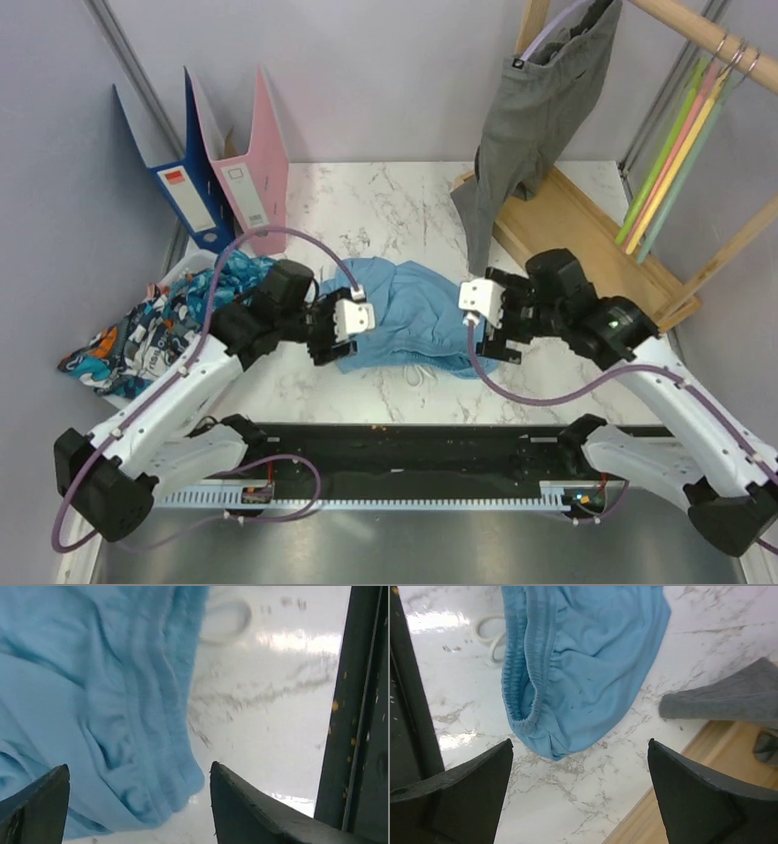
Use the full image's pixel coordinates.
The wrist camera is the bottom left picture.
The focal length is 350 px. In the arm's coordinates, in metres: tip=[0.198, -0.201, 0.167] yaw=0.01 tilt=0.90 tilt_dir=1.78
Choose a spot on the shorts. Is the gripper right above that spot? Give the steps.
Shorts: at (76, 667)
Where the gripper would land: (179, 753)
Gap right in the picture ≈ -0.089 m
Gap up in the picture ≈ 0.072 m
Picture right, in the arm's axes = (cos(yaw), sin(yaw)) = (cos(0.01), sin(0.01)) = (1.000, 0.010)
Picture up, in the arm's axes = (-sin(yaw), cos(yaw)) = (-0.010, 1.000)
Move = gap right × picture right + gap up × picture up = -0.089 × (1.000, 0.010) + 0.072 × (-0.010, 1.000) = (-0.090, 0.071) m
Goal = tip + move = (0.198, -0.201) + (-0.090, 0.071) = (0.108, -0.130) m
Length of the move = √((-0.090)² + 0.071²) = 0.115 m
Lined up (within 0.02 m)? 0.115 ≥ 0.02, so no
